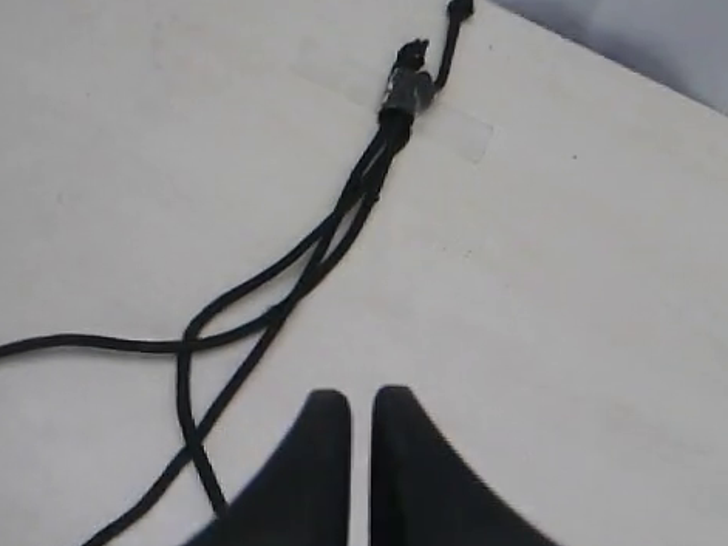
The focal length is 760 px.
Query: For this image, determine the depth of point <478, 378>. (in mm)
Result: 433 mm.
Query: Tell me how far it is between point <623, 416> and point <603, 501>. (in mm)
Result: Best guess: 50 mm.
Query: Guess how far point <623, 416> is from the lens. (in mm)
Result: Roughly 436 mm.
